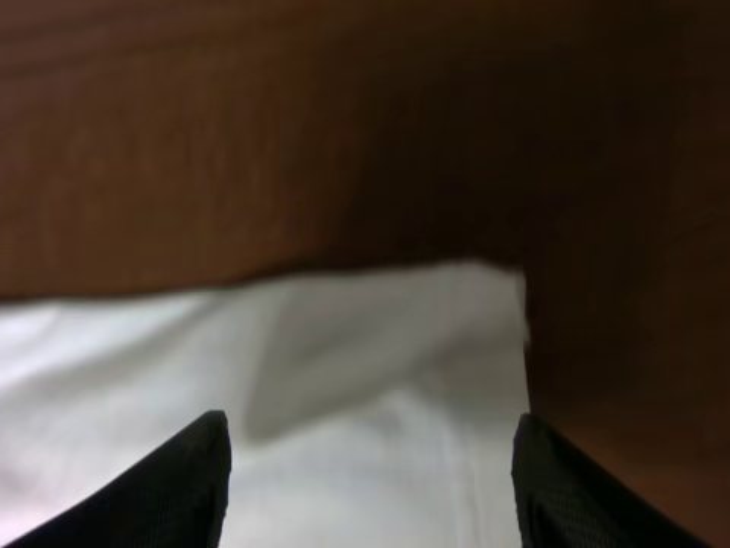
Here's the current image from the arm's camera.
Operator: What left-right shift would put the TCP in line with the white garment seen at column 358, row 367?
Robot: 4 millimeters left
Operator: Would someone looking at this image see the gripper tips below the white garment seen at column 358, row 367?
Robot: yes
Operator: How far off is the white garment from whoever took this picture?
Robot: 120 millimeters
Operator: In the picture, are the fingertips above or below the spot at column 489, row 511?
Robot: above
